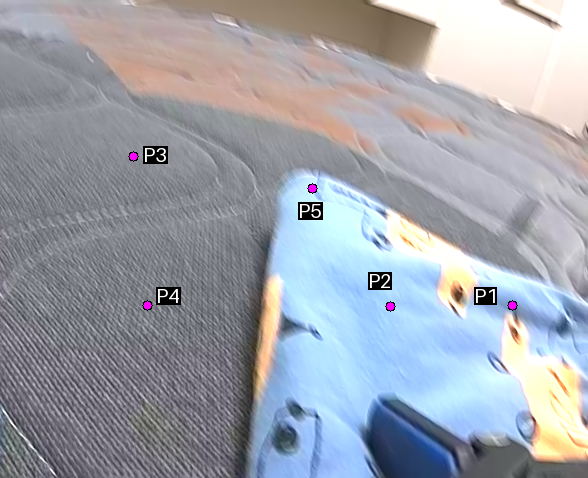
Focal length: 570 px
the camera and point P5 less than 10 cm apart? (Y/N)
N.

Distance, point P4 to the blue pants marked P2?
9.0 cm.

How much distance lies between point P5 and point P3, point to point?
14.5 cm.

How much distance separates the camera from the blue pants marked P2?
19.3 cm.

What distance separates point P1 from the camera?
23.2 cm.

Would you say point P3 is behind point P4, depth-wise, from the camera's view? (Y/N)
Y.

